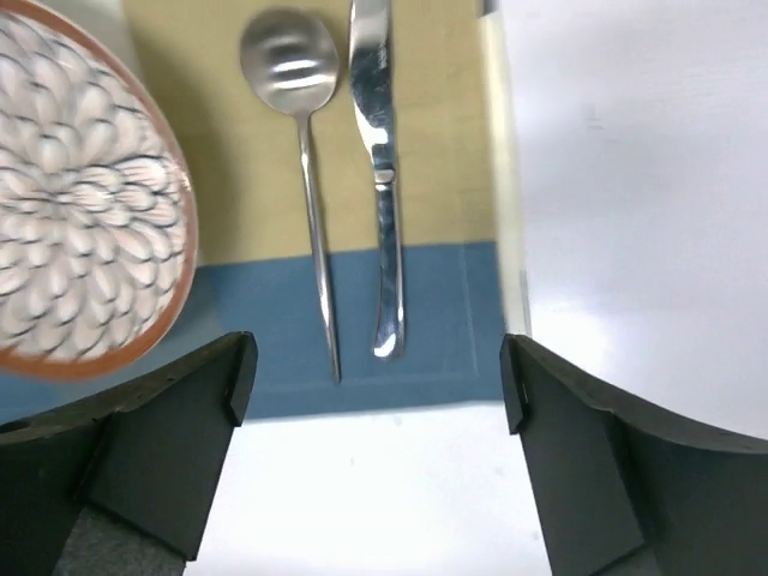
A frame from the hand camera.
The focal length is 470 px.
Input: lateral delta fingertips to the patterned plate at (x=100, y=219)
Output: Left 169 millimeters
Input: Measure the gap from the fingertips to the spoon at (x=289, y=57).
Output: 168 millimeters
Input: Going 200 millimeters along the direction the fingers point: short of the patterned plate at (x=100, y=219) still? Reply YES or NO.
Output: NO
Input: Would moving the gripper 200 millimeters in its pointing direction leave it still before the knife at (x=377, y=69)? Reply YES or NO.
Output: NO
